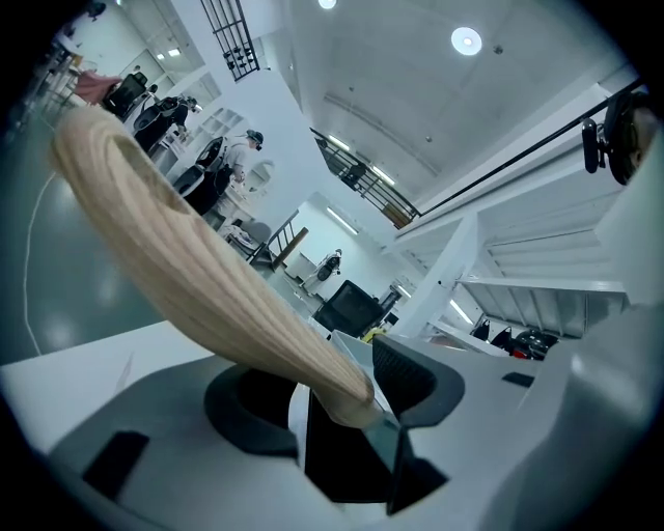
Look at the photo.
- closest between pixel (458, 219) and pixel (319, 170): Pixel (458, 219)
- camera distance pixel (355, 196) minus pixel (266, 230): 185 cm
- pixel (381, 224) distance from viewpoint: 411 cm
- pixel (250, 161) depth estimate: 207 cm
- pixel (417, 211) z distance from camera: 405 cm
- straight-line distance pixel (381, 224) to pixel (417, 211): 119 cm
